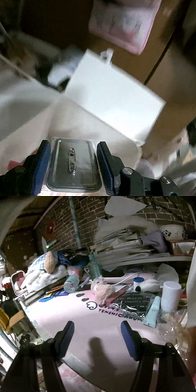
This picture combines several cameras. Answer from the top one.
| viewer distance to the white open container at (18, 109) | 6.0 inches. |
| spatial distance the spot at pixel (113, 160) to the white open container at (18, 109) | 5.2 inches. |
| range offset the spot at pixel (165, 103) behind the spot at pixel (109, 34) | 3.8 inches. |
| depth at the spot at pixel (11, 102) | 6.0 inches. |
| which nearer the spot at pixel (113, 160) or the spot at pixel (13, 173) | The spot at pixel (13, 173). |
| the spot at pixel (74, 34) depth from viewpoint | 17.4 inches. |
